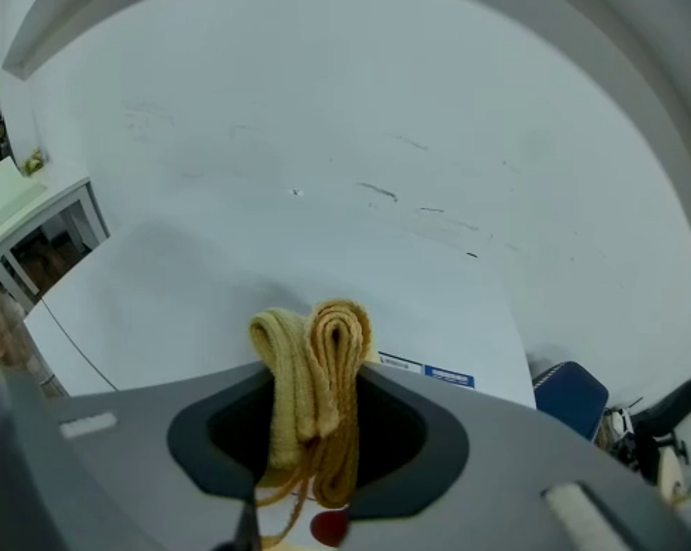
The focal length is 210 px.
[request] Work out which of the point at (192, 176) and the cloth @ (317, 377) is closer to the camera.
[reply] The cloth @ (317, 377).
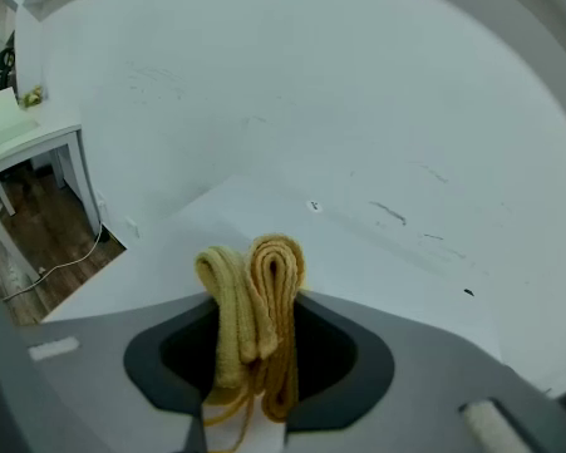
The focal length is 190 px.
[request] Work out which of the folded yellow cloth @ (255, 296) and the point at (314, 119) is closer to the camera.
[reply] The folded yellow cloth @ (255, 296).
